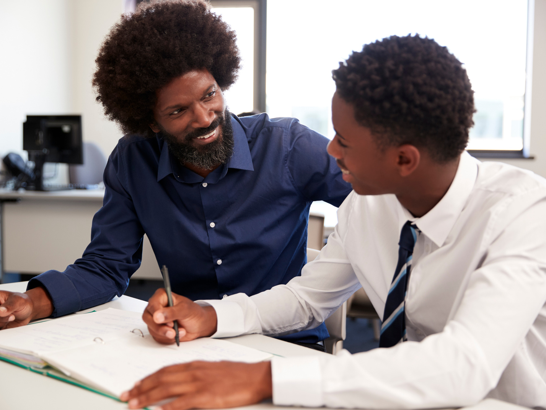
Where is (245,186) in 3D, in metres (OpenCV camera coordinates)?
(-0.08, -0.06, 1.43)

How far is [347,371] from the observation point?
67cm

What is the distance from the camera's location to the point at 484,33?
190 inches

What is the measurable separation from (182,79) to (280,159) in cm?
36

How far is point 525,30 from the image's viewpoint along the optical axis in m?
4.81

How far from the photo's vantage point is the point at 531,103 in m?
4.67

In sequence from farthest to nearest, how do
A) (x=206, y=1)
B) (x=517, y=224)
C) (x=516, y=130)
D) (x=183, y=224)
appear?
(x=516, y=130), (x=206, y=1), (x=183, y=224), (x=517, y=224)

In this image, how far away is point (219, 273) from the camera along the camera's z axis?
140 cm

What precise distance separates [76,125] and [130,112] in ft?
8.29

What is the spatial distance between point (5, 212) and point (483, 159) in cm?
446

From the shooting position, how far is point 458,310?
2.40 feet

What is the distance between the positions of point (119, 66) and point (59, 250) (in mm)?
2529

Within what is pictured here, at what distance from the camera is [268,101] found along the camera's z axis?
5308mm

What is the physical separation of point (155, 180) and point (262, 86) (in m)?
4.00

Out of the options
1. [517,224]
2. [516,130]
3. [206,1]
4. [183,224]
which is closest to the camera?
[517,224]

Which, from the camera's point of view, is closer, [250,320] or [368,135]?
[368,135]

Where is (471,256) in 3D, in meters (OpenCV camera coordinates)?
(0.35, 0.09, 0.86)

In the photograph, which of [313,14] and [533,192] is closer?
[533,192]

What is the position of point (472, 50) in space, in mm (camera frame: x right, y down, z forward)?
(2001, -1551, 4827)

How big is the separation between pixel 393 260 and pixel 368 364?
0.37 meters

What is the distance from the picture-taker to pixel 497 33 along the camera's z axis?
15.8 ft

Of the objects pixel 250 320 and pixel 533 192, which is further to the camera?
pixel 250 320

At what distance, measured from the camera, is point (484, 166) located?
94cm
